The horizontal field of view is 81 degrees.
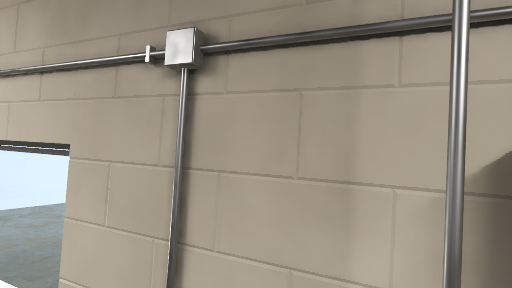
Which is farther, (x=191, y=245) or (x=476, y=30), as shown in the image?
(x=191, y=245)

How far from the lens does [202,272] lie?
0.768 m

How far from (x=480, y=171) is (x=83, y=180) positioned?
3.481 feet

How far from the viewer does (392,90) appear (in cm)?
60.3

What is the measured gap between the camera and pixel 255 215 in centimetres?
71.4

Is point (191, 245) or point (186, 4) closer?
point (191, 245)

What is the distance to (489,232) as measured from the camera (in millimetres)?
522

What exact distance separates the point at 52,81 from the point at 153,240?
0.711 m

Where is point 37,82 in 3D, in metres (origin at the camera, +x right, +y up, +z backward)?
(-0.816, 0.230, -1.131)

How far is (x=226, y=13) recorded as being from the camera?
2.574 feet

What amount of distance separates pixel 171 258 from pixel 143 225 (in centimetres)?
14.3

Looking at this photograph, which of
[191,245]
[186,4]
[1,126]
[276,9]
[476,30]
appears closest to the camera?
[476,30]

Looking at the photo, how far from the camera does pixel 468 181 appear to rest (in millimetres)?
539

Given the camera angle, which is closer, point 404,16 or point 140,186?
point 404,16

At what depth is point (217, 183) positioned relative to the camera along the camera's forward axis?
76.6cm

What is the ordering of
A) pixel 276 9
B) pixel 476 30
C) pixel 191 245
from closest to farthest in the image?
pixel 476 30 < pixel 276 9 < pixel 191 245

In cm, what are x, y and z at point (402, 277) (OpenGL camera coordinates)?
(27.8, -25.4, -57.5)

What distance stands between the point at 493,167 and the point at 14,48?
1.603 metres

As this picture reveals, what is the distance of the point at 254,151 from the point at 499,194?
47.4 centimetres

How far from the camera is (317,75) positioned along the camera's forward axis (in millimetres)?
670

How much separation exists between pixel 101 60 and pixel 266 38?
0.565m

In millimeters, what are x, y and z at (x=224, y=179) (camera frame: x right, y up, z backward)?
(-79, -89, -757)

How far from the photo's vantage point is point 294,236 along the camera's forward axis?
67.0 centimetres
